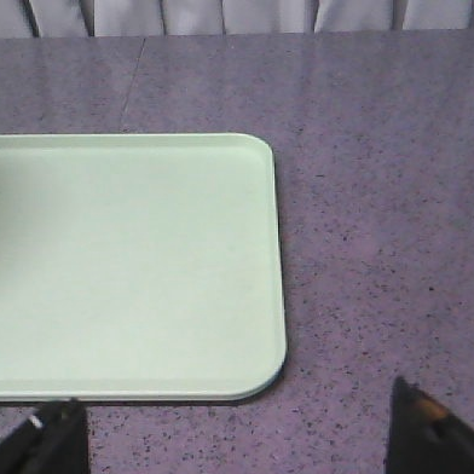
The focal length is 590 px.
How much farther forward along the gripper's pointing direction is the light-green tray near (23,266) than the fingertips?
11.0 in along the approach axis.

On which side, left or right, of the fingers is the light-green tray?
Going by the photo, left.

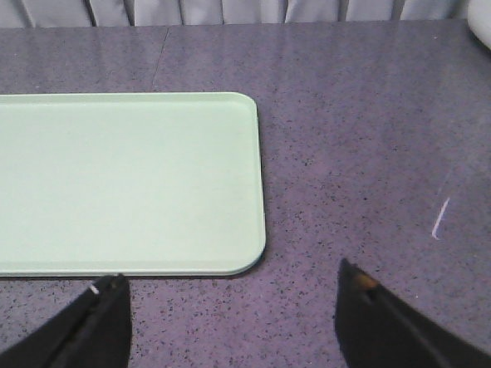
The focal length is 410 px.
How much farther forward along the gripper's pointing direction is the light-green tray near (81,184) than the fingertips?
11.0 in along the approach axis.

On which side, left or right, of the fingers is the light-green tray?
Going by the photo, left.

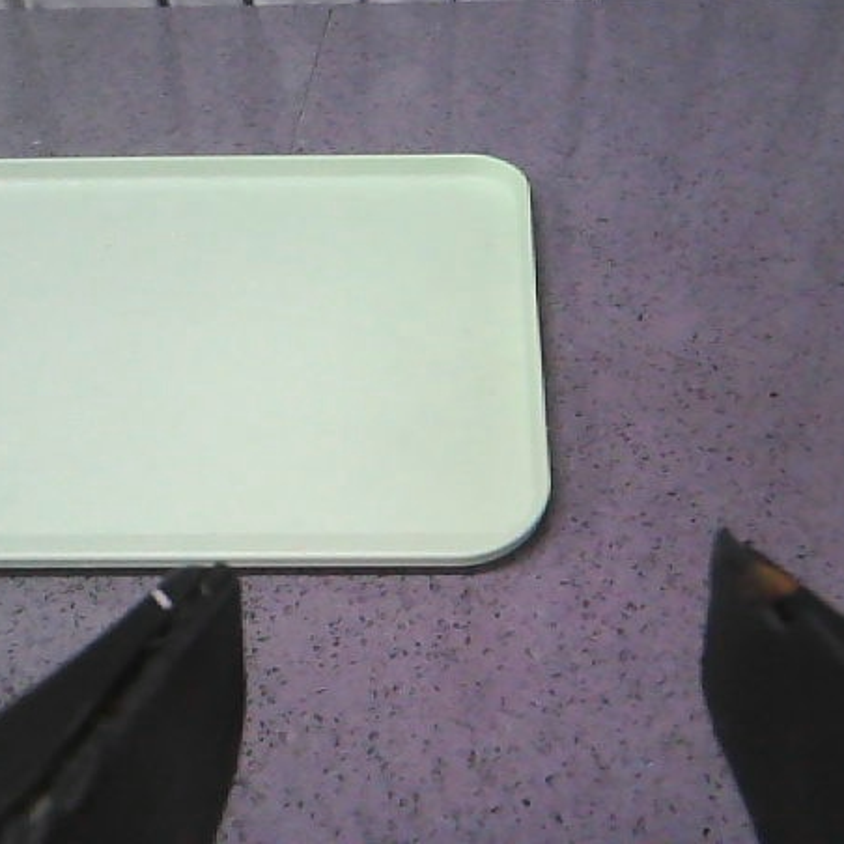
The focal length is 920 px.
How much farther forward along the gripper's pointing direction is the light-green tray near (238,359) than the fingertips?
11.0 in along the approach axis.

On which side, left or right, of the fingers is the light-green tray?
Going by the photo, left.

